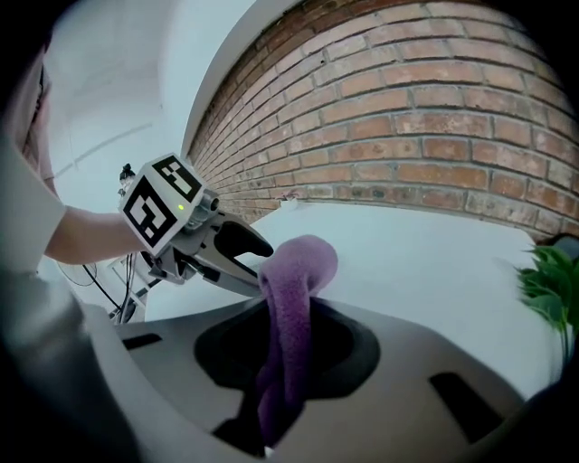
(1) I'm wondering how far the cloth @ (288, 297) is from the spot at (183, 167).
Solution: 16.7 centimeters
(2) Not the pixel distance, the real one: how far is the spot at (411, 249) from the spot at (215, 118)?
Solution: 111.3 centimeters
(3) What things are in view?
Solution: Purple cloth, grippers, person's arm, white table, brick wall, green leaves, cables
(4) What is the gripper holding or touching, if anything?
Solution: The gripper is holding a soft purple cloth.
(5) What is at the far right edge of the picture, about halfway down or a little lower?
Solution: Green leaves
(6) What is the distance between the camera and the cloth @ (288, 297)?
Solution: 8.1 centimeters
